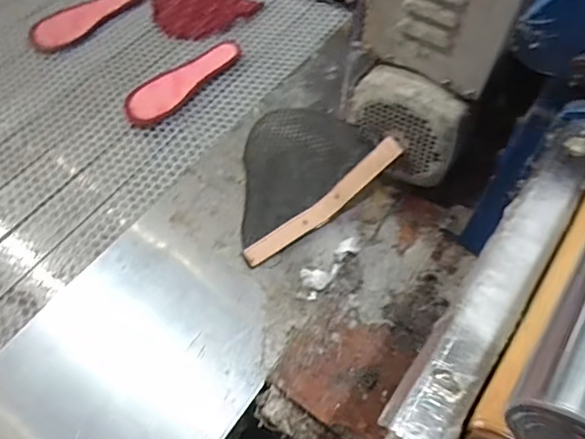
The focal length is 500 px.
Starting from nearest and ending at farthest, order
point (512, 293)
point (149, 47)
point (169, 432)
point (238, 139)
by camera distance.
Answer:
point (512, 293) < point (169, 432) < point (238, 139) < point (149, 47)

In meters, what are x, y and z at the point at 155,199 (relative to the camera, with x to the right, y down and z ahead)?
(-0.185, -0.027, 0.663)

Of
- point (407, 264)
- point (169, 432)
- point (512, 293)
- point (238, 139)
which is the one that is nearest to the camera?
point (512, 293)

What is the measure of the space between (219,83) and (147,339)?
0.426 m

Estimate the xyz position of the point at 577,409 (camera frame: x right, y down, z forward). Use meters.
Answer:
(0.105, 0.070, 0.189)

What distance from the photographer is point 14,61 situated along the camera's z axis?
30.48 inches

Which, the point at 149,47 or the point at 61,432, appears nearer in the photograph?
the point at 61,432

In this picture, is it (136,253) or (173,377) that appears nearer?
(173,377)

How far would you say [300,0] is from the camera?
912 mm

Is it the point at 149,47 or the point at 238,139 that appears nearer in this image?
the point at 238,139

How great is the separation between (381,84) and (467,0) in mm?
122

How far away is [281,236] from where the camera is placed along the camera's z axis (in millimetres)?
607

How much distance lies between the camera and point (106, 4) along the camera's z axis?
86.1cm

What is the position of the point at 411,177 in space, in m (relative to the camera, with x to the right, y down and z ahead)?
(0.142, -0.051, 0.597)

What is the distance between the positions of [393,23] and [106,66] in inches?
19.35

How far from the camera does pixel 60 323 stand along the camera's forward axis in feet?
1.783

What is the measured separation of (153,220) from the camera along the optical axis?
61.1 centimetres

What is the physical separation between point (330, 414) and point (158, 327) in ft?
0.677

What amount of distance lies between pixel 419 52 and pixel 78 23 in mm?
605

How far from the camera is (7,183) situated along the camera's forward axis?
26.40 inches

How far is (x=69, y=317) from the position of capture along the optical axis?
1.789 ft

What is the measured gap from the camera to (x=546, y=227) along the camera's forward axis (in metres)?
0.318

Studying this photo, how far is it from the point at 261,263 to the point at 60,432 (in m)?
0.270
